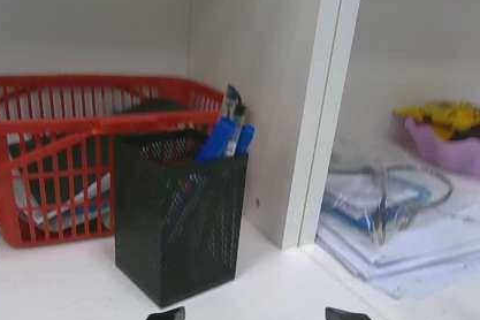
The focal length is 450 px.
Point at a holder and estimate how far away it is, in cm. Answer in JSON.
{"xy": [180, 214], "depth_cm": 30.4}
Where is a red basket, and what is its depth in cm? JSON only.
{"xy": [58, 151], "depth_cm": 33.1}
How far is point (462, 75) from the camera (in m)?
0.79
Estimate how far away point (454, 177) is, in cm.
65.4
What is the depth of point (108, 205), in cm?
39.6
